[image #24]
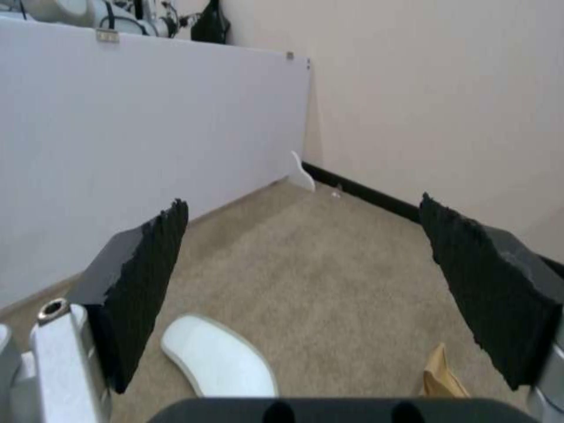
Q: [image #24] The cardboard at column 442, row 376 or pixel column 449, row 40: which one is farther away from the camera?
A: Pixel column 449, row 40
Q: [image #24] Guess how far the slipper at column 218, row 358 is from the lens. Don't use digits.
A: Fifty-two centimetres
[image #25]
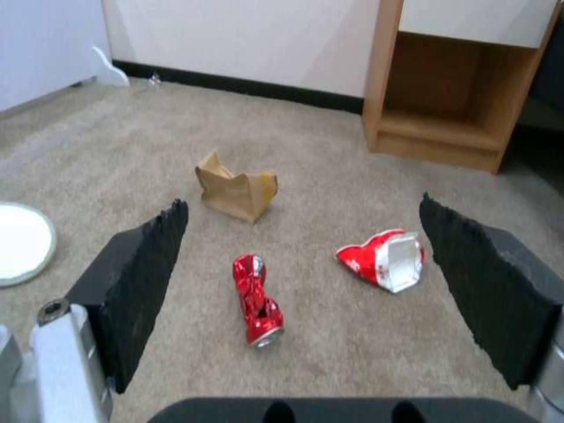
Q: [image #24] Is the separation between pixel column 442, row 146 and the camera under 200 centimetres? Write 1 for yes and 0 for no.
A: 1
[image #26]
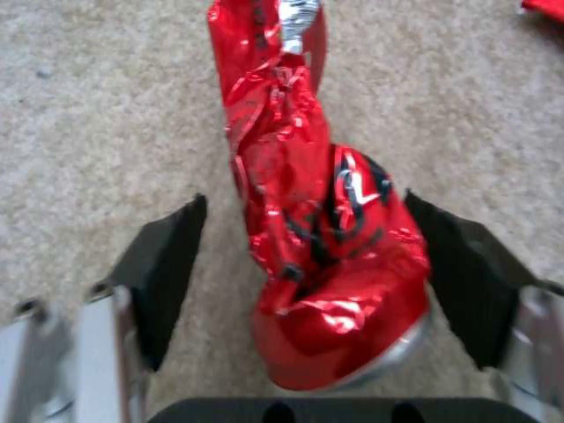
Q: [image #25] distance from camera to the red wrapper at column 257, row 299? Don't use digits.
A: Forty-one centimetres
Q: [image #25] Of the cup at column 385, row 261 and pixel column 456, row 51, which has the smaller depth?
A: The cup at column 385, row 261
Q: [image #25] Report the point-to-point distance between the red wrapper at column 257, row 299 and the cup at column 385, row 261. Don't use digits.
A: Twenty-three centimetres
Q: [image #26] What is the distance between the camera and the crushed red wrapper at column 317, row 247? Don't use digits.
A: Nine centimetres
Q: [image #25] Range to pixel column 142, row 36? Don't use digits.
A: One hundred twenty-five centimetres
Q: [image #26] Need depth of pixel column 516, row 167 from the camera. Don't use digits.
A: Fifteen centimetres
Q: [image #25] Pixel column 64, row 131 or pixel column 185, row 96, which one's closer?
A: Pixel column 64, row 131
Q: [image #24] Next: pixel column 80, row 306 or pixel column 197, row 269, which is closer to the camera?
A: Pixel column 80, row 306
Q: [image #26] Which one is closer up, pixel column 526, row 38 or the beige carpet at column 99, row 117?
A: The beige carpet at column 99, row 117
